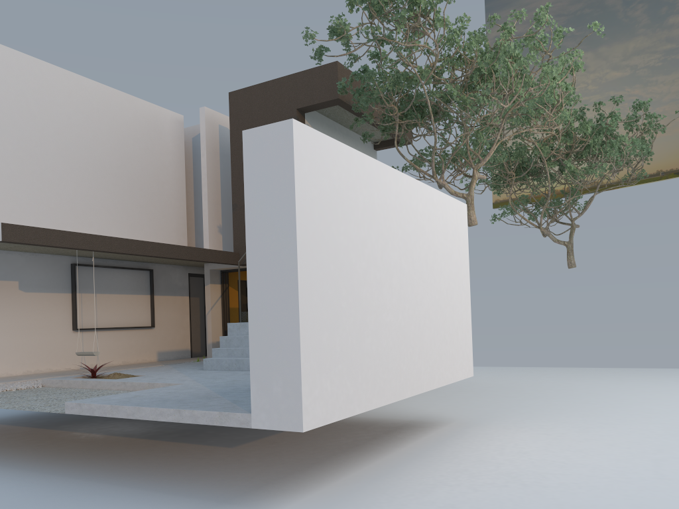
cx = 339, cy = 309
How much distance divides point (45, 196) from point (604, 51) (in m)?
18.0

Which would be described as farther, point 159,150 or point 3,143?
point 159,150

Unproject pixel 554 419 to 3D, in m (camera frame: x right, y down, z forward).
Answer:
(2.97, 1.51, 8.08)

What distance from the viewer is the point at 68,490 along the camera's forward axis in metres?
5.36

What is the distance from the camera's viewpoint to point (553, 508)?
4386mm

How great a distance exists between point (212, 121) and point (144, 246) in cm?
472

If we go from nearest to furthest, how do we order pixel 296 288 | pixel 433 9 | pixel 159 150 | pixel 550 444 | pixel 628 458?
pixel 296 288
pixel 628 458
pixel 550 444
pixel 433 9
pixel 159 150

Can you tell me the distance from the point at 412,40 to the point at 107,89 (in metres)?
6.61

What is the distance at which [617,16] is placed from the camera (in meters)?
19.2

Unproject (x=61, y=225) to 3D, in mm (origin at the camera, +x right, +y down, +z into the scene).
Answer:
(-5269, -1611, 11115)

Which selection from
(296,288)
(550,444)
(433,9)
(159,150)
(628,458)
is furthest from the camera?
(159,150)

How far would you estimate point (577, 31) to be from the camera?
20162 millimetres

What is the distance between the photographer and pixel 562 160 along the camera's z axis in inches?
618

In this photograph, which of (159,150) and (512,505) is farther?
(159,150)

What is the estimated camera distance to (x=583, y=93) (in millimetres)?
20031

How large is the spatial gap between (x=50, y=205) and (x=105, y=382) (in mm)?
4749

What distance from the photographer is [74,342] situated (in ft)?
36.9

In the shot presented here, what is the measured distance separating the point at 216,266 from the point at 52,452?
685 centimetres

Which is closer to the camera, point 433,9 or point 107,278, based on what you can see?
point 433,9

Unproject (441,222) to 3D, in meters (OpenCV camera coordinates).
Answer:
(1.24, -1.07, 7.13)

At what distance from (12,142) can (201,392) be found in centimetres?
708

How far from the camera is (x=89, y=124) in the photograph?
11735mm

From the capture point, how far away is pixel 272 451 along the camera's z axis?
6692 mm
